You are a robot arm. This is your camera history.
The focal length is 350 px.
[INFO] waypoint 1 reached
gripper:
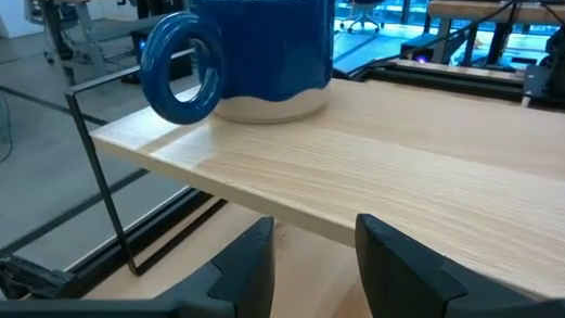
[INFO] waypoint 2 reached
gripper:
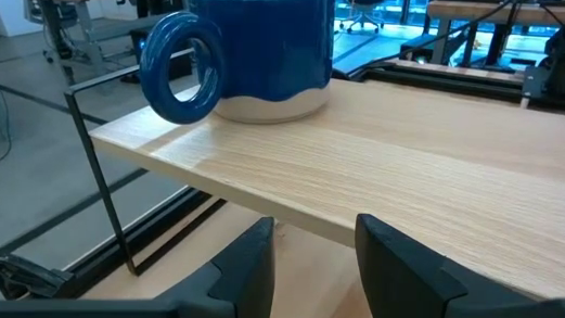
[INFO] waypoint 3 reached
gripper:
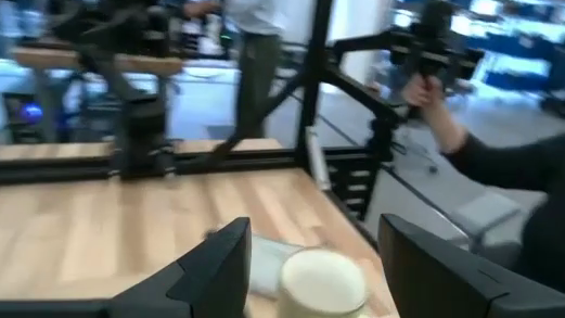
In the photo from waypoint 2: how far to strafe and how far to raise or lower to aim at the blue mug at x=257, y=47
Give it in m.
left 0.026 m, then up 0.052 m

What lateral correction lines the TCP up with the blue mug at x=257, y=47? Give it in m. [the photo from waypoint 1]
left 0.026 m

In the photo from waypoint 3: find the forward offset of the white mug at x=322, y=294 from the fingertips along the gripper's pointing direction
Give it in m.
around 0.188 m

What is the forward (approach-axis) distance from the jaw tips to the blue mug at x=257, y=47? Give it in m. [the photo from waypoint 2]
around 0.144 m

